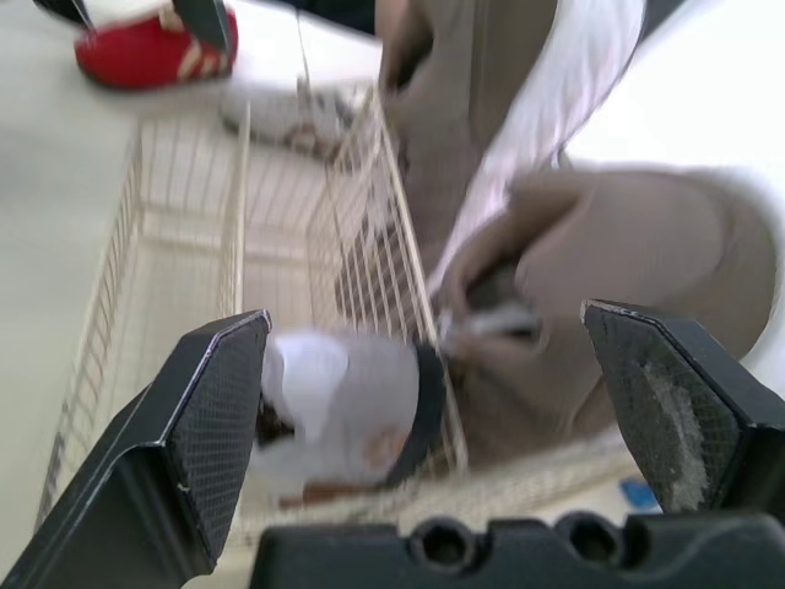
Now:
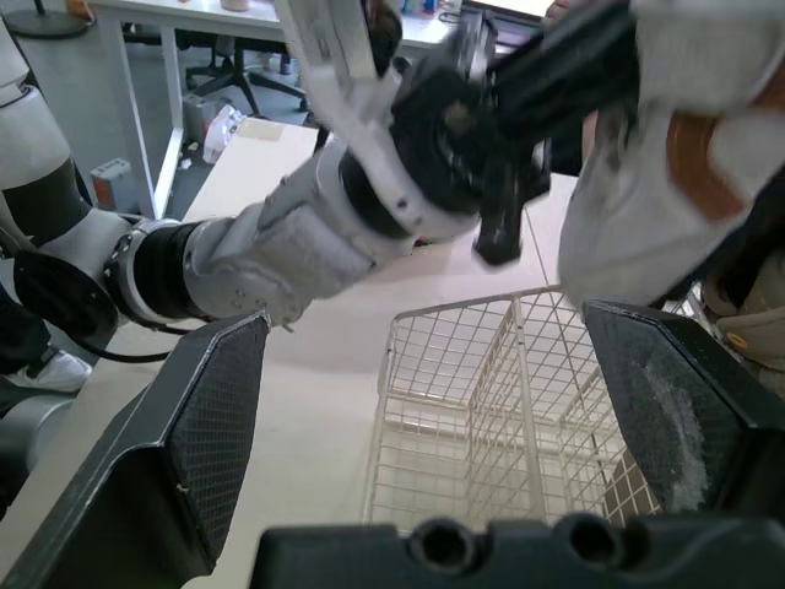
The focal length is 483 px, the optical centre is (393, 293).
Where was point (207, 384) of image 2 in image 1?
on the gripper
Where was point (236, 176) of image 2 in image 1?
out of view
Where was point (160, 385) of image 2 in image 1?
on the gripper
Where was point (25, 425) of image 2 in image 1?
out of view
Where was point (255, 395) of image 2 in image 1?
on the gripper
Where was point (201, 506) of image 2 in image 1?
on the gripper
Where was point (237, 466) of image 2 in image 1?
on the gripper
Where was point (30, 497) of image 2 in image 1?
out of view
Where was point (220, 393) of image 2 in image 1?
on the gripper
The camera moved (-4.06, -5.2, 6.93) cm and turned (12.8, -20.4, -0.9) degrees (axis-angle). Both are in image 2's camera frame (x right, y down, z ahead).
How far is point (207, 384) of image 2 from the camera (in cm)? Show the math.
Match in image 1: it moves with the camera, so can't triangulate
Depth by eye: about 7.1 cm
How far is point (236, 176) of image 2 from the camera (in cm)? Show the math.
Match in image 1: out of view, so can't triangulate
Depth by eye: about 57.0 cm
